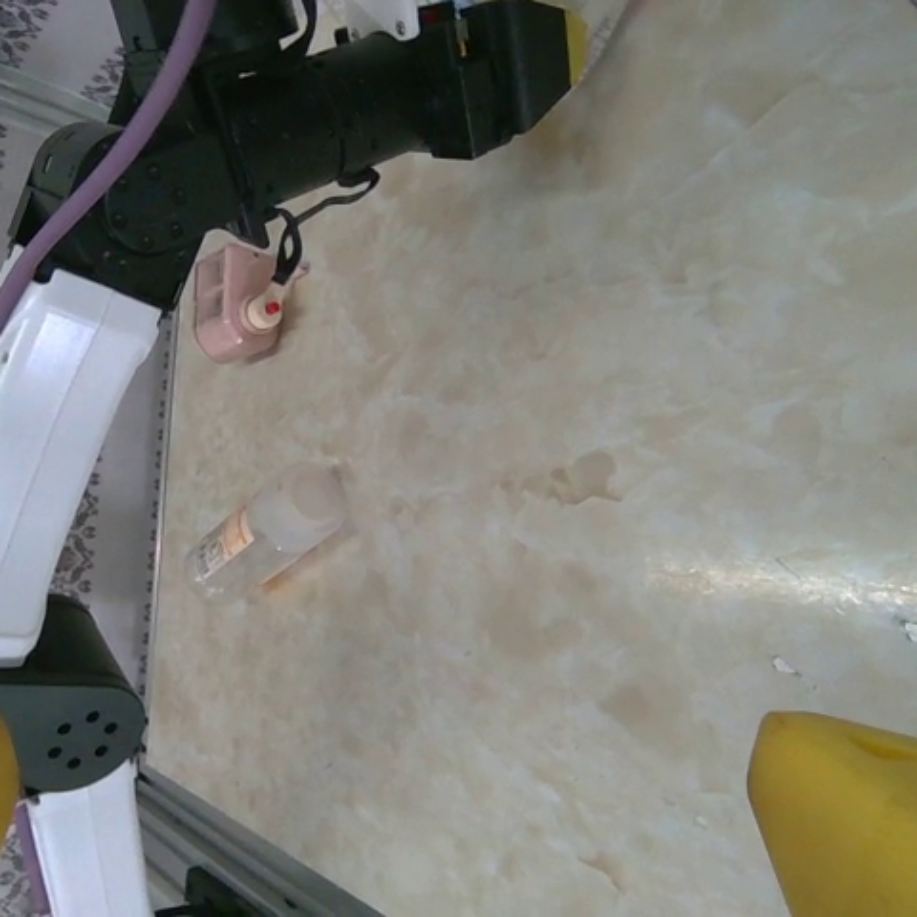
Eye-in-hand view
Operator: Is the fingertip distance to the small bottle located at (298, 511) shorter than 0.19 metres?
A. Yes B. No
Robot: B. No
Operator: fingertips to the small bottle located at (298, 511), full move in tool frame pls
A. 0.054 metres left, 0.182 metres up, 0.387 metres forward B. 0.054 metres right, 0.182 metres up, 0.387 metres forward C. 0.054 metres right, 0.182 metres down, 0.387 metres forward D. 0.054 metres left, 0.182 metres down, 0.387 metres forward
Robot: D. 0.054 metres left, 0.182 metres down, 0.387 metres forward
